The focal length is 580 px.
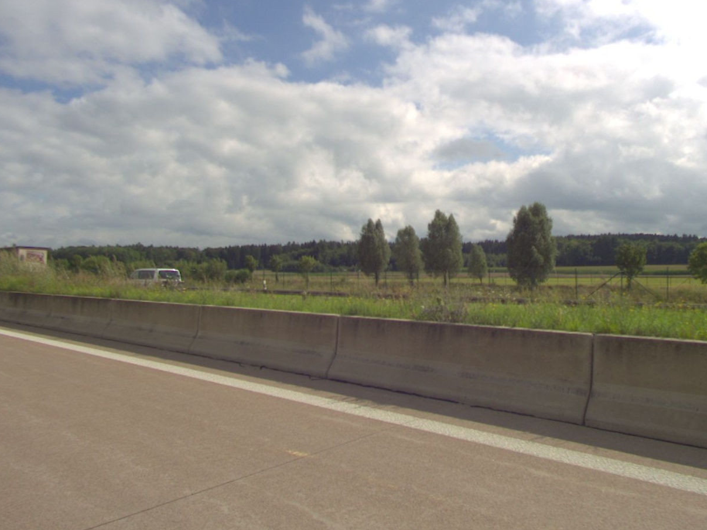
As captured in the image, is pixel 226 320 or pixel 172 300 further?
pixel 172 300

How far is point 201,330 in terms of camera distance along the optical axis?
10.2m

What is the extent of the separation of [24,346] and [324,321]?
718 centimetres

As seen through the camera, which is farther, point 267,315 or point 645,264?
point 645,264

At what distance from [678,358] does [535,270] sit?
73.3m

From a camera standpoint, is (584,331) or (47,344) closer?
(584,331)

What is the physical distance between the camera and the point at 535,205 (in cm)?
7721

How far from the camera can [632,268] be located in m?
67.8

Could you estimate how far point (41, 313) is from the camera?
51.1 feet

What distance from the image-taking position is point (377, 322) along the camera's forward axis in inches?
287

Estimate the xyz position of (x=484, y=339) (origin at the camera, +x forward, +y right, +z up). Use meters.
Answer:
(6.16, 1.41, -0.77)

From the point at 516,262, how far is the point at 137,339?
69.7 m

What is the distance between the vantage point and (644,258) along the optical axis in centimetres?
6765

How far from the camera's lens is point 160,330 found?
11.1 metres

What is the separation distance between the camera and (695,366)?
4705 mm

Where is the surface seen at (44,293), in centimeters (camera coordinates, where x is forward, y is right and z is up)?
(1619, -819, -73)

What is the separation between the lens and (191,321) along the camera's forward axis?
34.2ft

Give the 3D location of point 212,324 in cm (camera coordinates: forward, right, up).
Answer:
(995, -233, -95)

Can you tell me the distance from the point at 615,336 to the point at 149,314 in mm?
8906

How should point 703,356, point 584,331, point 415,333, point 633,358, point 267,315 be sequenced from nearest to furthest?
point 703,356 → point 633,358 → point 584,331 → point 415,333 → point 267,315

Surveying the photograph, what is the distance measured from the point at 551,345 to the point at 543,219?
74.9 metres

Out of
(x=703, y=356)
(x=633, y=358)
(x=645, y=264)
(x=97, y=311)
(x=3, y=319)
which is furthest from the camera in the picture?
(x=645, y=264)

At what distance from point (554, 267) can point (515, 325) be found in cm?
7488
